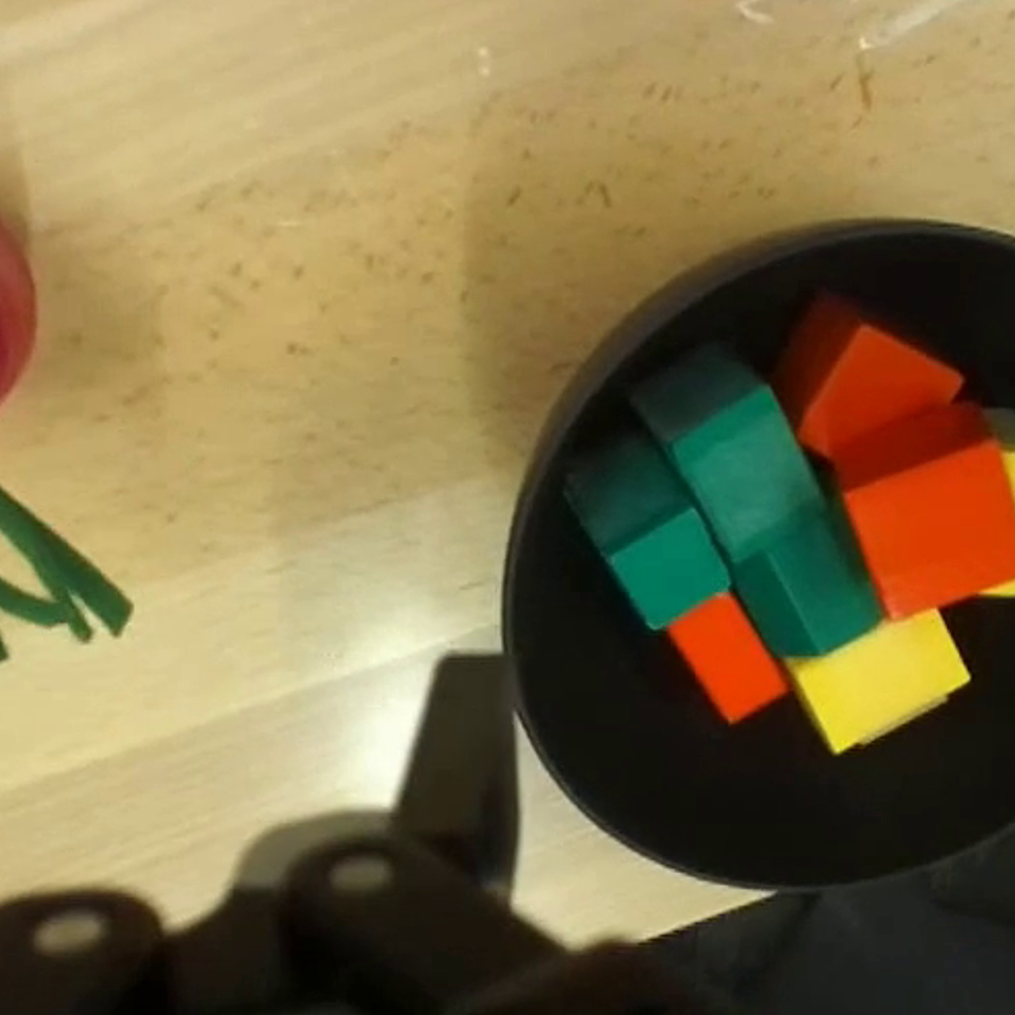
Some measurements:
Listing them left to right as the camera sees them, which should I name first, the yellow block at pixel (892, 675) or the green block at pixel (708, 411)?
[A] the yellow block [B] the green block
[B] the green block
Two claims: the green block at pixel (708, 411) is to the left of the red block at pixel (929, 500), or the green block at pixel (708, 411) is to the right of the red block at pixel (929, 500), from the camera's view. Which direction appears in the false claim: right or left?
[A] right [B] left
[A] right
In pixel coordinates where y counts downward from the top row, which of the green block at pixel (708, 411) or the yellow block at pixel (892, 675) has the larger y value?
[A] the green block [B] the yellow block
[B] the yellow block
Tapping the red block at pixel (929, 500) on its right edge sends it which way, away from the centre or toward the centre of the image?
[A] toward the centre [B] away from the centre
[A] toward the centre
